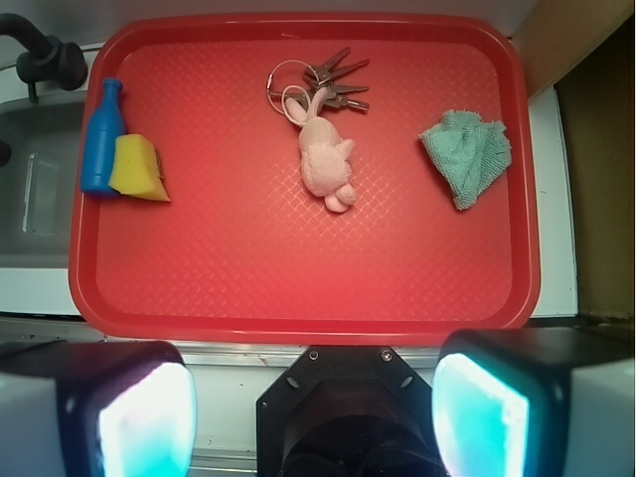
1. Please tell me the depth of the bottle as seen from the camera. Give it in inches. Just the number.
10.9
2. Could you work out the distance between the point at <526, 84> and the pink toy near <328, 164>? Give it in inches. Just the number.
8.6
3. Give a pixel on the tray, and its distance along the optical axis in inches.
<298, 288>, 11.4 inches
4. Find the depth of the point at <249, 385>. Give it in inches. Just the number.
11.3
